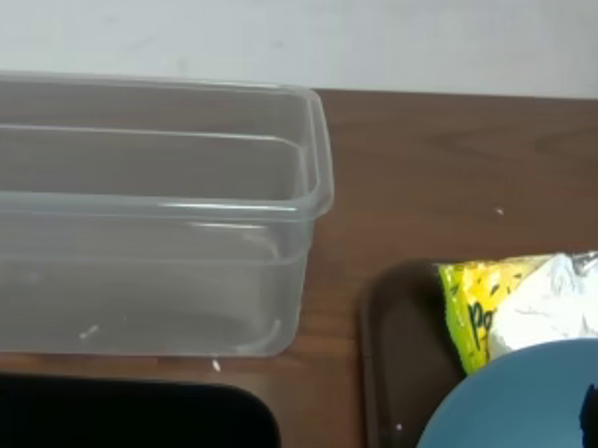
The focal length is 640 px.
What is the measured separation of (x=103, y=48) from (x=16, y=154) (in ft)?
0.776

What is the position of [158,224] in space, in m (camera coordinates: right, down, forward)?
(-0.060, 0.000, 0.270)

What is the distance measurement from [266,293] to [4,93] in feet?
0.645

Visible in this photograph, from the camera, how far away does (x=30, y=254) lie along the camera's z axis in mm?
281

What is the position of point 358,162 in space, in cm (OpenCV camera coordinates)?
(4.7, -5.0, 50.6)

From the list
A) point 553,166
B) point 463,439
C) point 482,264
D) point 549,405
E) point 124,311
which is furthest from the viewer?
point 553,166

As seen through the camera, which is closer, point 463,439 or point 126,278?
point 463,439

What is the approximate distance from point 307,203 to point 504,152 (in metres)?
0.315

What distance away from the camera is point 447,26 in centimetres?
58.9

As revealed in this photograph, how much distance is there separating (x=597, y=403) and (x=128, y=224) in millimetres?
210

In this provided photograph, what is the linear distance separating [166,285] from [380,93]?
388 mm

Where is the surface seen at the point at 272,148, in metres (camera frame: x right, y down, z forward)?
(-0.016, -0.045, 0.379)

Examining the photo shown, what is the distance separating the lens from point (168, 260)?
11.15 inches

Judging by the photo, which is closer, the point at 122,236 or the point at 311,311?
the point at 122,236

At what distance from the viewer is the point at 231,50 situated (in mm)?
590

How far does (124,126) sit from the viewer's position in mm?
371

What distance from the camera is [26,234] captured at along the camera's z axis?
273 millimetres

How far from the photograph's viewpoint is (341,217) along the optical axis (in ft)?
1.446

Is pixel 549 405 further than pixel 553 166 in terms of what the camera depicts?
No

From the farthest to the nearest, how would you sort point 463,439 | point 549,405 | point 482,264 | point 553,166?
point 553,166, point 482,264, point 549,405, point 463,439

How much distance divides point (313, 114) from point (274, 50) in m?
0.274

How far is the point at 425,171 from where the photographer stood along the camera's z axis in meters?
0.500

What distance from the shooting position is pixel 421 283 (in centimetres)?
38.1
